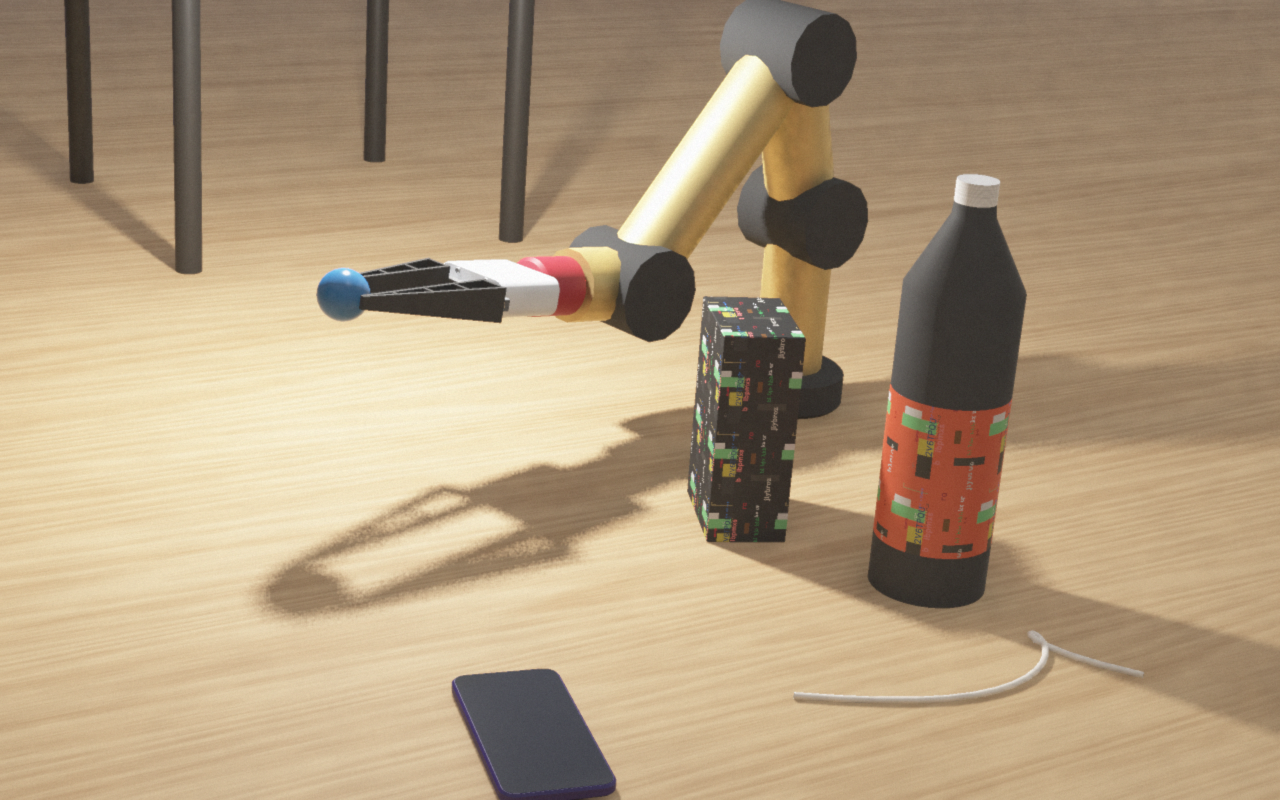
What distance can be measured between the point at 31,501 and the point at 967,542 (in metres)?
0.71

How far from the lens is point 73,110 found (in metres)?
2.36

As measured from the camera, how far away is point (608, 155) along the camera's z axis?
2704 mm

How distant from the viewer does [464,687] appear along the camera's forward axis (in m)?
1.29

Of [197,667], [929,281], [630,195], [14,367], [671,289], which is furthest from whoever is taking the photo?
[630,195]

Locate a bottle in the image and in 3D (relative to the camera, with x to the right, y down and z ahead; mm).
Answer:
(949, 408), at (218, 6, 1414)

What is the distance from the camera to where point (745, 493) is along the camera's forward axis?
153.9cm

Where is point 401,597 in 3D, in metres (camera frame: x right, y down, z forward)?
(-0.169, 0.140, 1.426)

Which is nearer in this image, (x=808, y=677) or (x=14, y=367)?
(x=808, y=677)

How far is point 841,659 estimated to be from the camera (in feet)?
4.54

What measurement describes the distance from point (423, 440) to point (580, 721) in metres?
0.50

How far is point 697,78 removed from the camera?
3.23 m

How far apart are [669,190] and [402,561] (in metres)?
0.41

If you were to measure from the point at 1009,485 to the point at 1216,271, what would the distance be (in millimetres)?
797

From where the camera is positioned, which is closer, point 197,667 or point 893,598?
point 197,667

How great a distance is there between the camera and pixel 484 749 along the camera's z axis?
122.3 centimetres

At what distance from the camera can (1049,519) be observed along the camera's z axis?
1.64 m

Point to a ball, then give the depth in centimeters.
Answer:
(341, 294), 147.1 centimeters

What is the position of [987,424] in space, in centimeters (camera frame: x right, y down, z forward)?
(24.6, 1.7, 142.4)
